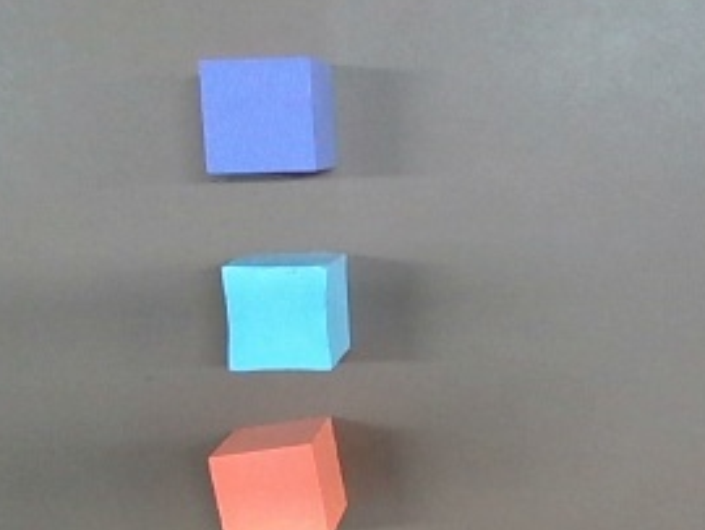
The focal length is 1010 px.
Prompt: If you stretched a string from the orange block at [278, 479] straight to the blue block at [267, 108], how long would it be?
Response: approx 20.7 centimeters

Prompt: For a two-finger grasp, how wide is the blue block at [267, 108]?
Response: Just about 7.2 centimeters.

